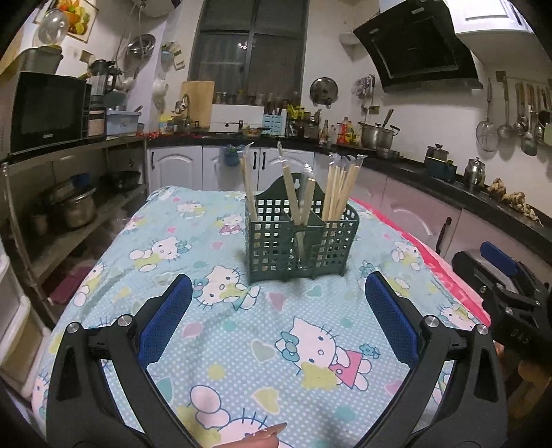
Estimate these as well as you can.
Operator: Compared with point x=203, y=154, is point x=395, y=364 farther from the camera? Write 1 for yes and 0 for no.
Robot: 0
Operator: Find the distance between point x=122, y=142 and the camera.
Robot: 884 millimeters.
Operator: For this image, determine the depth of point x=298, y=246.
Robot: 326 millimeters.
